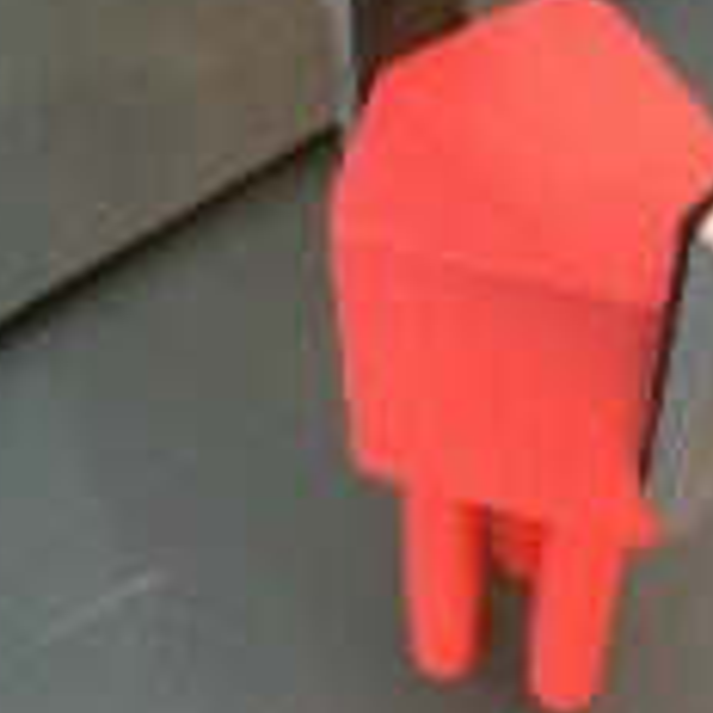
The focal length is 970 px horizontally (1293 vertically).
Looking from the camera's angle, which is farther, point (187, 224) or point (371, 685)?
point (187, 224)

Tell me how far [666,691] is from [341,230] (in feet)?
0.369

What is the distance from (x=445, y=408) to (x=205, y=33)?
0.508ft

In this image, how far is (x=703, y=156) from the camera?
144 mm

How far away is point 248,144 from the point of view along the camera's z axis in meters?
0.282

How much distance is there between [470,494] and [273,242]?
0.133 metres

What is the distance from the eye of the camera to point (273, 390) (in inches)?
9.80

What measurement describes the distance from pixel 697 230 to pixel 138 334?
18.0 centimetres

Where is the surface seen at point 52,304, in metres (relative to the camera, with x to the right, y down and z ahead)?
(-0.080, -0.010, 0.269)

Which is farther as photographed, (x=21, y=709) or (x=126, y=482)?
(x=126, y=482)

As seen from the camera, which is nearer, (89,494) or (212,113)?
(89,494)

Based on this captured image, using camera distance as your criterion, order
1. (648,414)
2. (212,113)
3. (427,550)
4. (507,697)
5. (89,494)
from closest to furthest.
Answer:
1. (648,414)
2. (427,550)
3. (507,697)
4. (89,494)
5. (212,113)

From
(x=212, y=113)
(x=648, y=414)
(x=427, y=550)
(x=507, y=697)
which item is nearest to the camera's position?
(x=648, y=414)

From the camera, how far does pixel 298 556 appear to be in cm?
22.4

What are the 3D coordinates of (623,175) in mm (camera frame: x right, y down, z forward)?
(40, -20, 143)

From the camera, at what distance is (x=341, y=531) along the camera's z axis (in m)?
0.226

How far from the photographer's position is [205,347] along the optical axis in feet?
0.845

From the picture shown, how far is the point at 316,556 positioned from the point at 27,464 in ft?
0.243

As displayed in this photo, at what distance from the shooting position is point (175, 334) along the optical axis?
0.261 m

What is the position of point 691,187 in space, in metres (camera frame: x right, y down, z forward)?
(0.049, -0.019, 0.140)

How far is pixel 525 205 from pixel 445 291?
0.015m

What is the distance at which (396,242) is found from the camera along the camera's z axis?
0.138 metres

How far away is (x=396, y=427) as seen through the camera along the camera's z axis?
0.153 meters
